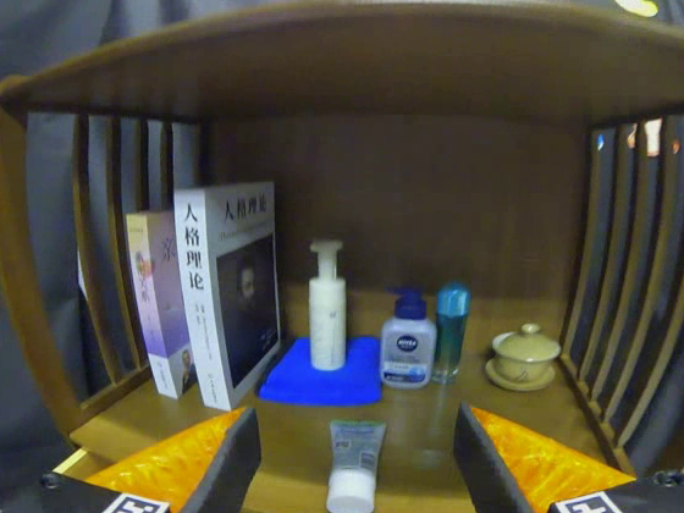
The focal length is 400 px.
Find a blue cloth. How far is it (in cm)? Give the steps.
Pixel: (346, 386)
Edge pixels: (270, 371), (378, 371)
Span in pixels = 378 - 270 = 108 px
True span: about 12.4 cm
Distance = focal length * true span / span in pixels = 400 * 12.4 / 108 = 45.9 cm
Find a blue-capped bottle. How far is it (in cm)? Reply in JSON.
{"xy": [454, 294], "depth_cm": 42.4}
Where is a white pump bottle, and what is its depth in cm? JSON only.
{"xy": [330, 301], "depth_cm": 44.8}
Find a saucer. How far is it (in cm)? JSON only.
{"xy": [508, 384], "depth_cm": 42.2}
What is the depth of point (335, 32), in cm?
19.0
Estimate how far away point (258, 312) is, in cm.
45.3
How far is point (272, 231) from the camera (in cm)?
47.6
